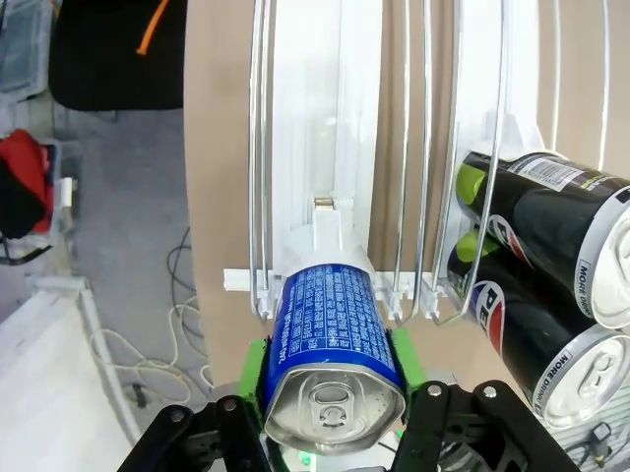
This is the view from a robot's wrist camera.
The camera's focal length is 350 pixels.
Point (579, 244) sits 103 mm from the camera.
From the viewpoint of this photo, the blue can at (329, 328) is 125 mm away.
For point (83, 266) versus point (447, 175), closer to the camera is point (447, 175).
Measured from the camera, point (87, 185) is 1134 mm away.
